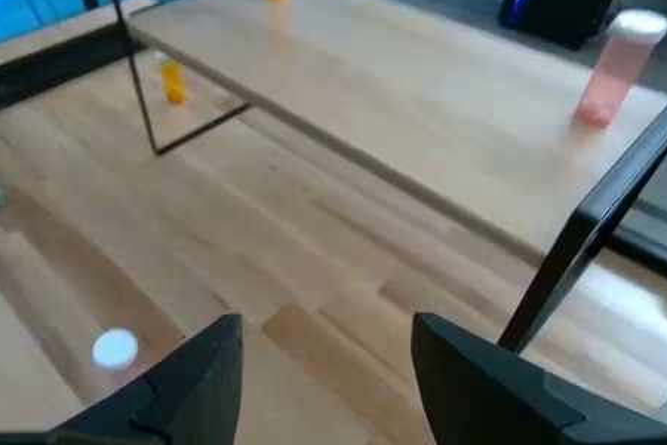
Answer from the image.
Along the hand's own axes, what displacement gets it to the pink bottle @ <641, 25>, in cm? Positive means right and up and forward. (18.6, 7.9, 19.8)
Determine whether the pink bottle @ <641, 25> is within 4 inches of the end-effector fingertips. no
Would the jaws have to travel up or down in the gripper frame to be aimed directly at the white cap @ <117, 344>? down
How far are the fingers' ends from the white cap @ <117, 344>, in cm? 23.3
